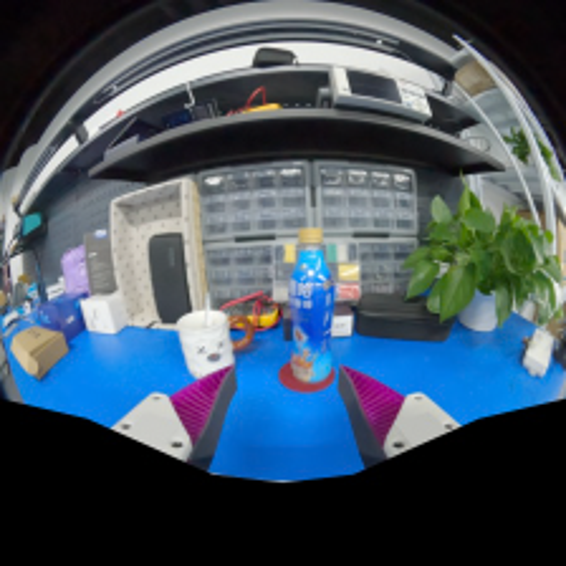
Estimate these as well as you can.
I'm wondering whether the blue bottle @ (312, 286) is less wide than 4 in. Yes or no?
yes
